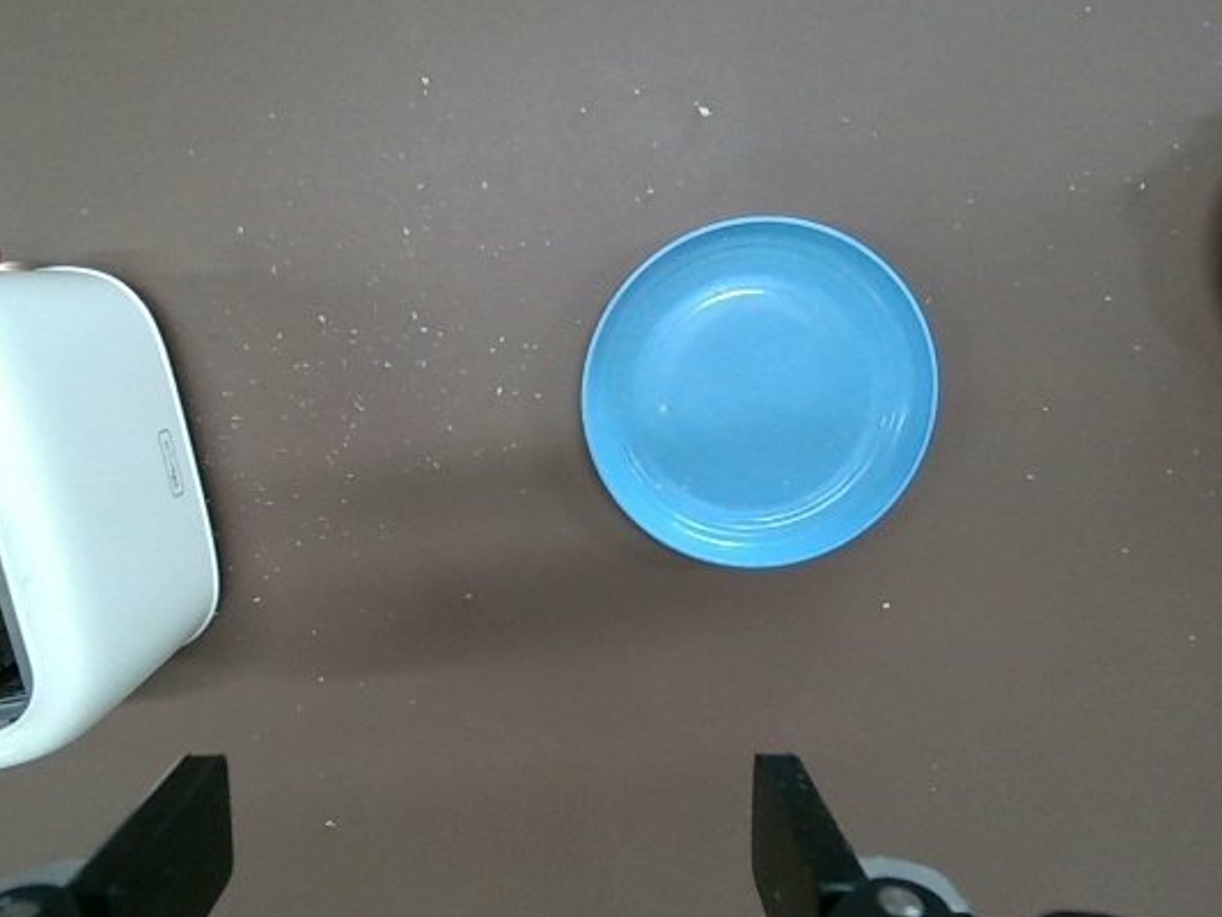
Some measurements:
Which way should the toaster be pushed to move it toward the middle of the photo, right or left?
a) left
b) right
b
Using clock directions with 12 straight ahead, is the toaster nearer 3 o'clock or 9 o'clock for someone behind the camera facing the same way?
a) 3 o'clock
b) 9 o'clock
b
